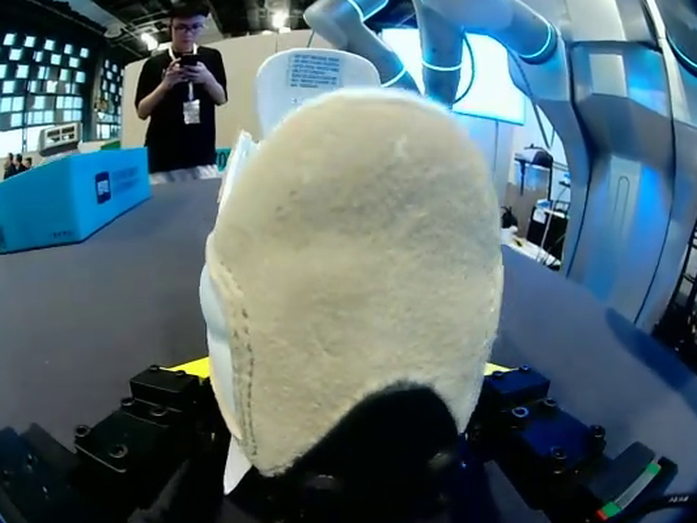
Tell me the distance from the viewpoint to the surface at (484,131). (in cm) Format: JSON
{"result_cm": 207.3}
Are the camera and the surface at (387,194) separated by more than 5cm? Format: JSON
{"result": false}
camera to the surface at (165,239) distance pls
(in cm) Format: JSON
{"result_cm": 31.1}
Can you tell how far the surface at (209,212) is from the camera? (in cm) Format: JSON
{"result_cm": 44.5}
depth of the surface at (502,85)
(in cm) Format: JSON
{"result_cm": 135.0}
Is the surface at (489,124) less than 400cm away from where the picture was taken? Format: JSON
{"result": true}
